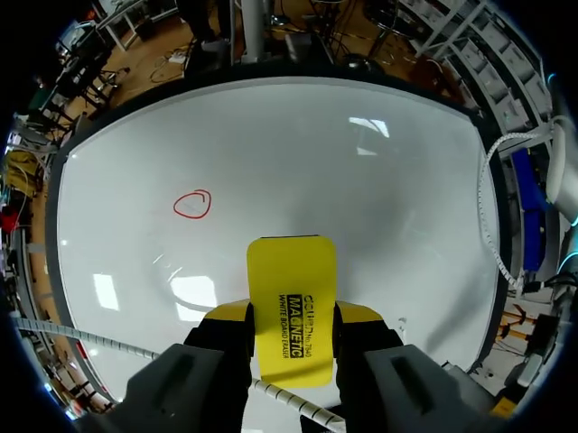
Work out how far the eraser located at column 291, row 301 is from the camera's viewpoint. Reply in plain English.
The eraser located at column 291, row 301 is at a depth of 90 mm.
In three-dimensional space, how far apart are the surface at column 221, row 93 and the eraser located at column 291, row 301? Reply in plain English.
The actual distance between the surface at column 221, row 93 and the eraser located at column 291, row 301 is close to 236 mm.
Estimate how far the surface at column 356, row 115 lies from the surface at column 426, row 228 in the physical scene. Reply in plain English.
The direct distance between the surface at column 426, row 228 and the surface at column 356, row 115 works out to 163 mm.
If I'm looking through this camera, how far away is the surface at column 137, row 225? Reply in plain English.
The z-distance from the camera to the surface at column 137, row 225 is 165 mm.
Does the surface at column 221, row 93 fall at a range of less than 400 mm from the camera? True or false?
True
How far off is the surface at column 255, row 109 from the surface at column 200, row 73? Reply in plain English.
The distance from the surface at column 200, row 73 to the surface at column 255, row 109 is 125 mm.
Please tell me the depth of the surface at column 426, row 228 as seen from the camera. Reply in plain English.
From the viewpoint of this photo, the surface at column 426, row 228 is 192 mm away.
